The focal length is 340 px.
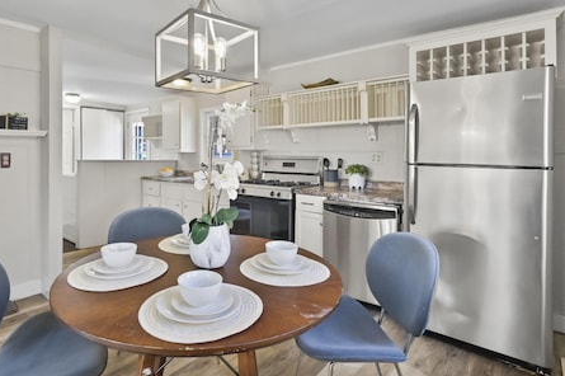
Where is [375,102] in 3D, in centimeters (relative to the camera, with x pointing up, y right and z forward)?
(80, 83, 326)

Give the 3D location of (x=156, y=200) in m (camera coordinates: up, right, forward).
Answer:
(-0.17, -1.82, 4.78)

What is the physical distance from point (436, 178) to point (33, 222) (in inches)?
128

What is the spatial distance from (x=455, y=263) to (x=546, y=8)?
193 centimetres

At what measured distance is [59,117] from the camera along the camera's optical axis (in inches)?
110

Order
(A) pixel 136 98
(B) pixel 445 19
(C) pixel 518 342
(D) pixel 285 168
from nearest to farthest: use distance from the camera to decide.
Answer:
(C) pixel 518 342, (B) pixel 445 19, (D) pixel 285 168, (A) pixel 136 98

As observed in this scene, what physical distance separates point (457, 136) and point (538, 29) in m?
0.90

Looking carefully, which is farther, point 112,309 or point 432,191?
point 432,191

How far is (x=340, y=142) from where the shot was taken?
3694mm

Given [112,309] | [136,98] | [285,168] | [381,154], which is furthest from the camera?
[136,98]

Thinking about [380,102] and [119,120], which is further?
[119,120]

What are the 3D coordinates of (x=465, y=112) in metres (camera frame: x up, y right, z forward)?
(0.49, 1.14, 2.32)

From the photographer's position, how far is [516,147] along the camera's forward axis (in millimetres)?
2196

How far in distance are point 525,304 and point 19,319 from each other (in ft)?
11.1

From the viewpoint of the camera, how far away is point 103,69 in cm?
403

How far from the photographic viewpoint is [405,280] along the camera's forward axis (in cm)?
162

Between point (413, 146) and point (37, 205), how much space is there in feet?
10.2

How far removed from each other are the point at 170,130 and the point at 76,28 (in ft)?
8.47

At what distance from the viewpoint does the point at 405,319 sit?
1.58m

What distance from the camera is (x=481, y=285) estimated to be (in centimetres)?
234

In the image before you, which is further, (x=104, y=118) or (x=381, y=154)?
(x=104, y=118)

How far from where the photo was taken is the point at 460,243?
7.85 ft

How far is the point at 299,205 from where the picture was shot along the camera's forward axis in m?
3.28
